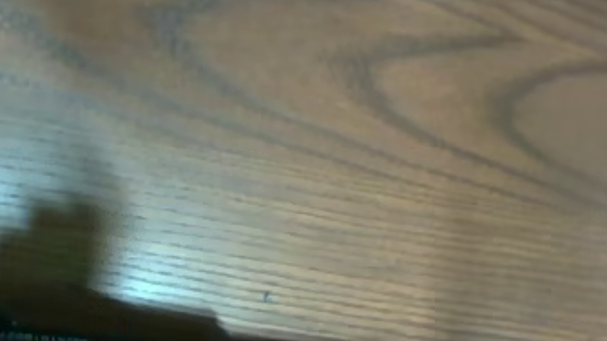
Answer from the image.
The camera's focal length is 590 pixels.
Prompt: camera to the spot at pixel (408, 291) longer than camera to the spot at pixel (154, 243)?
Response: Yes

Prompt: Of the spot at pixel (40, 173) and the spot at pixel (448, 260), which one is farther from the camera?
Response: spot at pixel (448, 260)

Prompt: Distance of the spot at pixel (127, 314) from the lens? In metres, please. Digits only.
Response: 0.312

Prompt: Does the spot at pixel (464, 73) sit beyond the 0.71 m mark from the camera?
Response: No

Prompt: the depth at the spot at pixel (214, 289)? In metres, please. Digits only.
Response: 0.327

